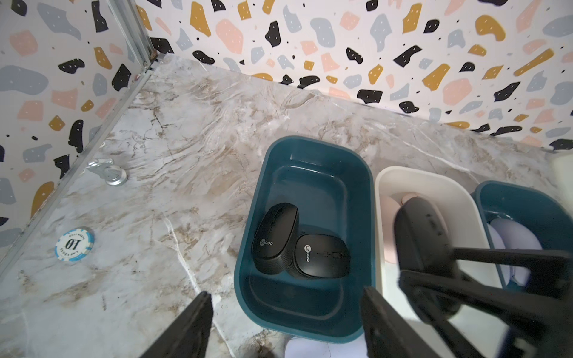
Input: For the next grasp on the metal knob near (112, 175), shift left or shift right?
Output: left
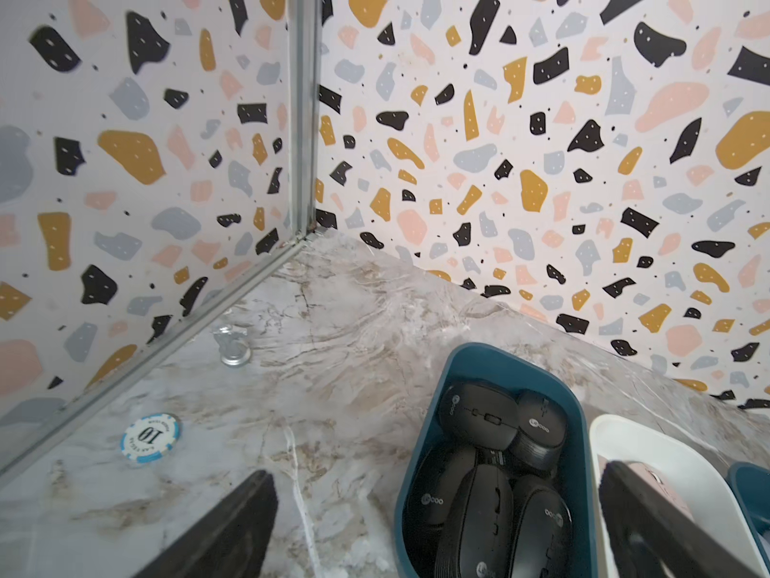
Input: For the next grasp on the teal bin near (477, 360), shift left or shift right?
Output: right
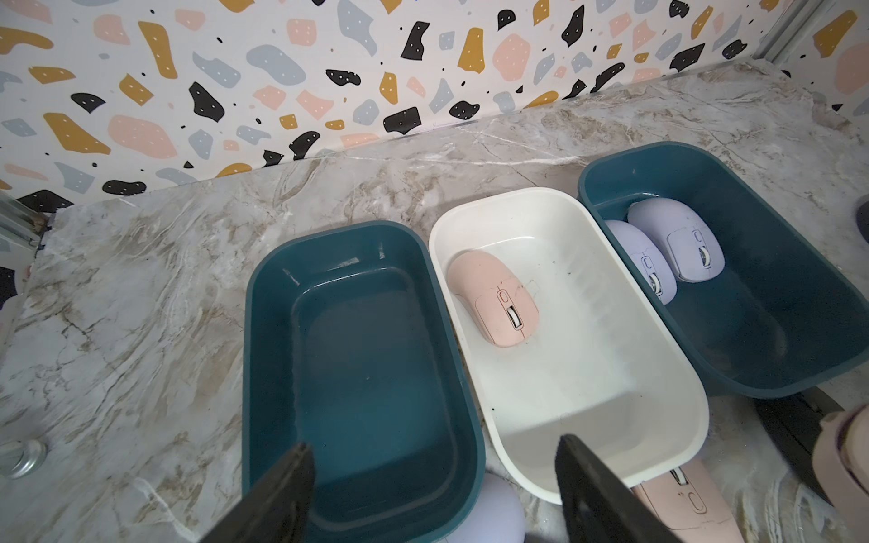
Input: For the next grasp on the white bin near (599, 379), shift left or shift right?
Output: right
